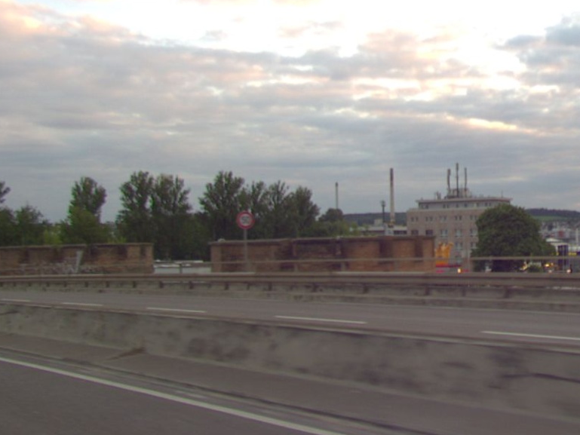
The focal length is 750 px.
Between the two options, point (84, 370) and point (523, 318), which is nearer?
point (84, 370)

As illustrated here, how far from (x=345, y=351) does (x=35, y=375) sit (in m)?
4.94

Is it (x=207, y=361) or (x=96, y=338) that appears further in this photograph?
(x=96, y=338)

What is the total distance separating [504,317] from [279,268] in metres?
14.8

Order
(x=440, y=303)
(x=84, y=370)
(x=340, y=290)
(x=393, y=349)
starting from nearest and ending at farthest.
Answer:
(x=393, y=349) < (x=84, y=370) < (x=440, y=303) < (x=340, y=290)

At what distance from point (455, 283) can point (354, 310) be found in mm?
2672

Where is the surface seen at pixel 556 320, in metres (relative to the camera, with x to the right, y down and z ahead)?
(5.20, 1.98, 14.06)

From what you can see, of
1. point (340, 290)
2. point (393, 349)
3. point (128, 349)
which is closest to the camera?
point (393, 349)

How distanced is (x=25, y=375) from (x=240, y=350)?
315cm

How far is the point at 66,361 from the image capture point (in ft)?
39.4

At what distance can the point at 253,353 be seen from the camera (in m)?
9.40

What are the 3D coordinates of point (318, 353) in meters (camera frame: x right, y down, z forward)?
(0.34, 1.46, 8.38)

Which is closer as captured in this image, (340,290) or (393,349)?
(393,349)

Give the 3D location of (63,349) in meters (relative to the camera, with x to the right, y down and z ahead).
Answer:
(-3.55, 2.11, 13.20)

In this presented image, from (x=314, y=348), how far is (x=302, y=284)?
15.5 meters

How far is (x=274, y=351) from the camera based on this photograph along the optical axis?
29.7 feet

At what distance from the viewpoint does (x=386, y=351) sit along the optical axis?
751 centimetres

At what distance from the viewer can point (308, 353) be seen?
8523 mm

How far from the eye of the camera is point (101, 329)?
42.3ft

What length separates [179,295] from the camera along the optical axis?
29.3 m

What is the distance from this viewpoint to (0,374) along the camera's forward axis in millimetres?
11105

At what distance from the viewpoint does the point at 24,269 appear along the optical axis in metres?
50.0

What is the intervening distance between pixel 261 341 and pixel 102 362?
10.4ft
